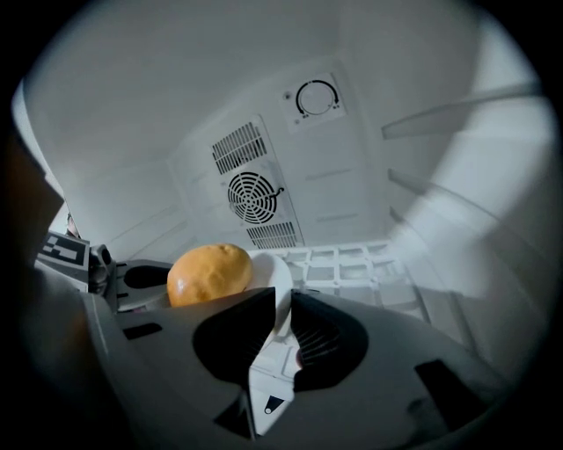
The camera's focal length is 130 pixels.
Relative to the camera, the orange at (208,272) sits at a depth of 9.8cm.
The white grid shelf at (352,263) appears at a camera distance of 13.4cm.
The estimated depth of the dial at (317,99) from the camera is 11.1cm.
